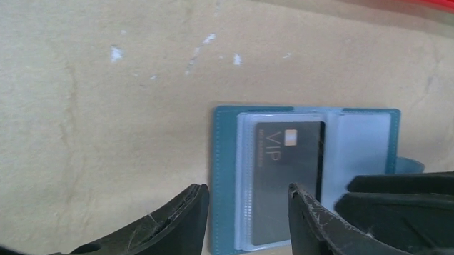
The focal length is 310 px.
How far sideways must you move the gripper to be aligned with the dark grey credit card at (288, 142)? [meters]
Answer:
For the dark grey credit card at (288, 142): 0.025 m to the right.
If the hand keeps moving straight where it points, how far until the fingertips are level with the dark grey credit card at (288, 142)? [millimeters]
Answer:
About 57 mm.
